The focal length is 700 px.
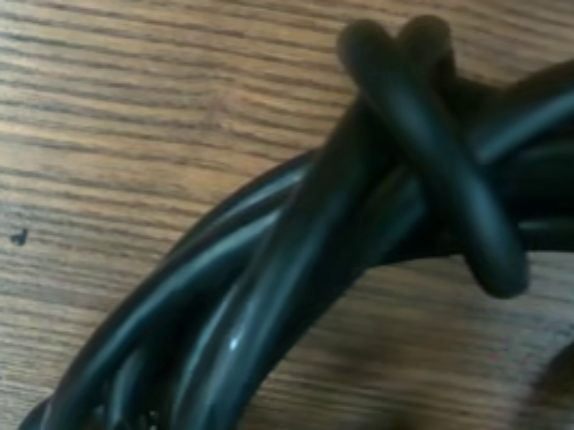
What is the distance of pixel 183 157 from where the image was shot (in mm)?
124

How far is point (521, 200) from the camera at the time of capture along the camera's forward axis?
0.09 m

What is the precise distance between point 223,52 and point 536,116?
0.06m

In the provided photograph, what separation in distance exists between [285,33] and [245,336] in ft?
0.22

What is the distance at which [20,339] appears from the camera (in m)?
0.12

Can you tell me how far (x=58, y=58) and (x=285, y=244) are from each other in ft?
0.21

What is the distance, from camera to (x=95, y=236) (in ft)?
0.41

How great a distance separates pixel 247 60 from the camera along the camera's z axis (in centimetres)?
12.3

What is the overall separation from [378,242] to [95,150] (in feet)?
0.20

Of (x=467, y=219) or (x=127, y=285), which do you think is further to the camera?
(x=127, y=285)

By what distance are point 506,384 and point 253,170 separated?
63 millimetres

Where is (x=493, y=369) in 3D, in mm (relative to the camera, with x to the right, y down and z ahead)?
(38, 29, 138)

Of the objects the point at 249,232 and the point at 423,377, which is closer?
the point at 249,232

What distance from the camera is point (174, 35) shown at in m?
0.12

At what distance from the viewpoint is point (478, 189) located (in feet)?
0.27

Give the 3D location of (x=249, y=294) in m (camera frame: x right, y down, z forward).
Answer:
(-0.004, 0.009, 0.077)

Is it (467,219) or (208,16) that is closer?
(467,219)

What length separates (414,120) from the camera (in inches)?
3.13

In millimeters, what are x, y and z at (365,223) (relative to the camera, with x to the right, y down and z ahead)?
(9, 1, 83)

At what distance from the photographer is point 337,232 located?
0.08m

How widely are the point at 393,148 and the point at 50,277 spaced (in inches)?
2.84
